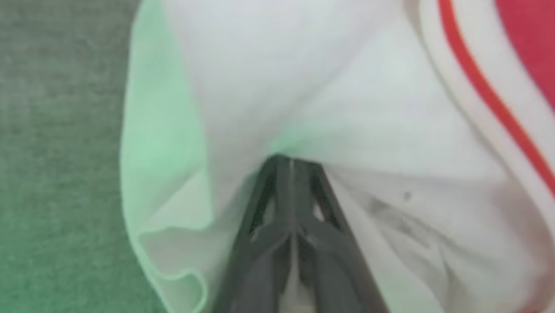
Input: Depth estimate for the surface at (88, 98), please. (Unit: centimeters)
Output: It's roughly 8.5 cm from the lens.
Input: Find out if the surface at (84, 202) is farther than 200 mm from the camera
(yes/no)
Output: no
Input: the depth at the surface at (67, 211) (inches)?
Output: 3.6 in, roughly.
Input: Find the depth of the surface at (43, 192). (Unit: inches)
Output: It's roughly 3.5 in from the lens.
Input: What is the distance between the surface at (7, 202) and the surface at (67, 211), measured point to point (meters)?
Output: Roughly 0.011 m.
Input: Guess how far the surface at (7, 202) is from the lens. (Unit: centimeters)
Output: Estimated at 8.6 cm.
